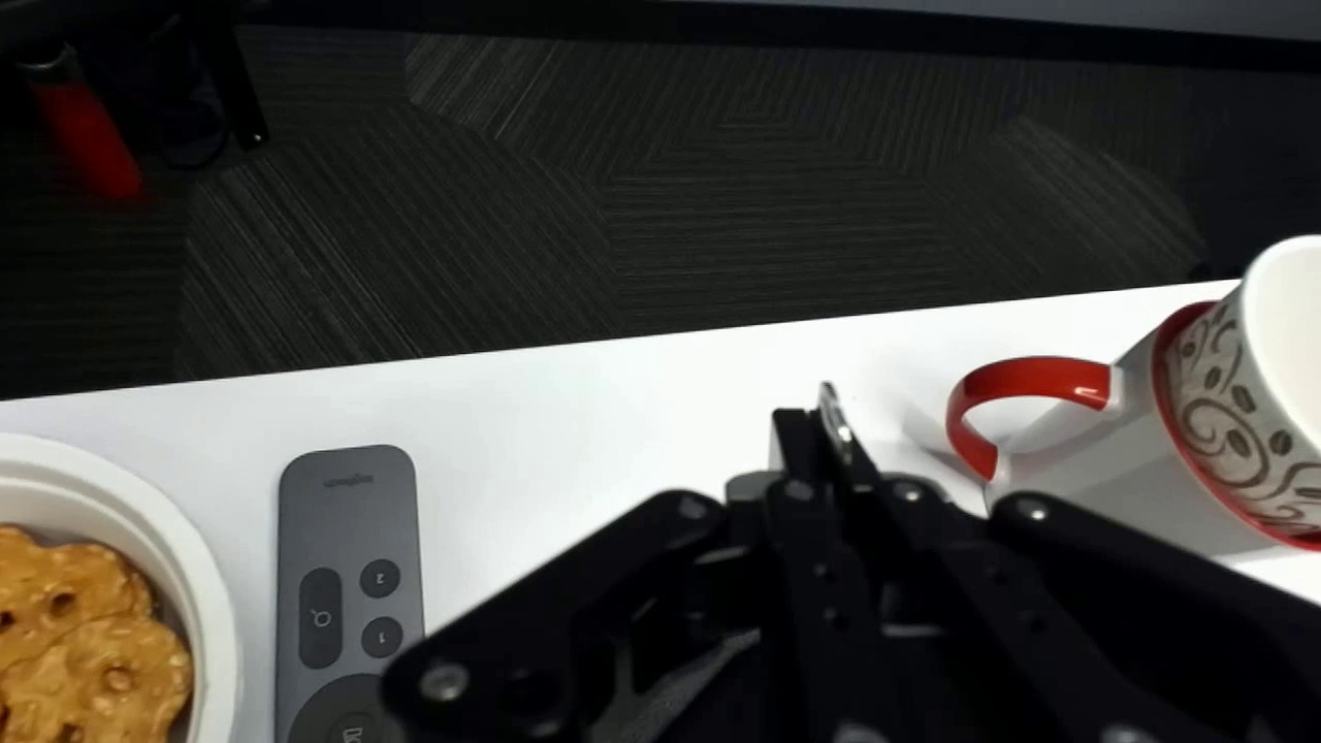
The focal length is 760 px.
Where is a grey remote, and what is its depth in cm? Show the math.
Location: (351, 571)
Edge pixels: (278, 593), (421, 595)
Size in the image = √((421 − 278)² + (595 − 593)²) = 143 px
True size ≈ 4.6 cm
Depth = focal length × true size ÷ size in the image = 760 × 4.6 ÷ 143 = 24.4 cm
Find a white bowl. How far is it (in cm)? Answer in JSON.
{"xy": [70, 496], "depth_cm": 21.3}
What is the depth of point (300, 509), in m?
0.27
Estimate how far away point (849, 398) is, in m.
0.34
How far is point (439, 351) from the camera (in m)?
1.13
